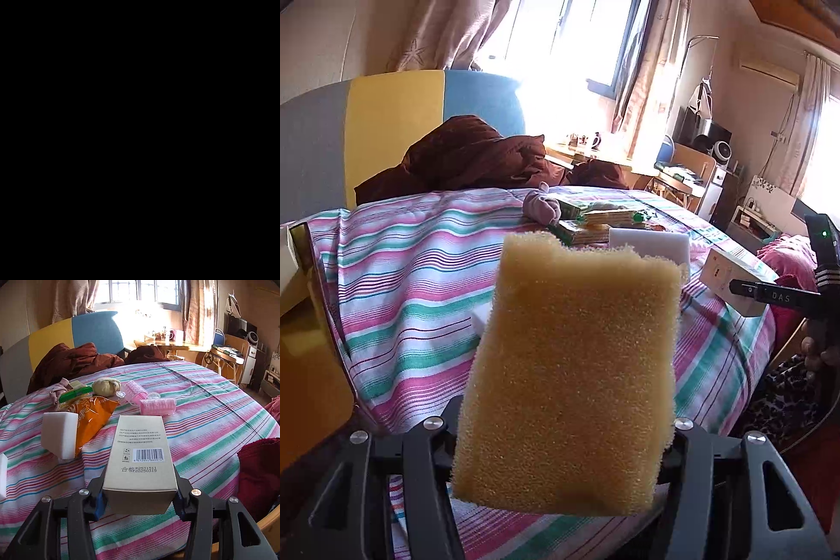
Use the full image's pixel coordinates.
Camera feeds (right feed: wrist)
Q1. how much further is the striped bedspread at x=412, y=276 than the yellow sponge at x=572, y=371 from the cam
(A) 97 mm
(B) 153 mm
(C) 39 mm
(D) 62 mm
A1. (B) 153 mm

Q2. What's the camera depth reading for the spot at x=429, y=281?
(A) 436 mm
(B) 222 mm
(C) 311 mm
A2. (B) 222 mm

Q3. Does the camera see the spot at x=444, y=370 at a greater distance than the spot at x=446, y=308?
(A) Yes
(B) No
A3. (B) No

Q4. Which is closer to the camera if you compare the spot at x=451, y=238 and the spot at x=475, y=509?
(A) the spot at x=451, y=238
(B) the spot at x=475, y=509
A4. (B) the spot at x=475, y=509

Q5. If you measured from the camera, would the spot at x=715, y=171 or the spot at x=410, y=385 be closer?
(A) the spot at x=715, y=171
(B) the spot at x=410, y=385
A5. (B) the spot at x=410, y=385

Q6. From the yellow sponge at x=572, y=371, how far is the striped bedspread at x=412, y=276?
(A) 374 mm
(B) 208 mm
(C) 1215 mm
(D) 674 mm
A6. (B) 208 mm

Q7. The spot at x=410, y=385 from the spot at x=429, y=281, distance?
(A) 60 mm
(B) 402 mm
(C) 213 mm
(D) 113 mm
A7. (D) 113 mm

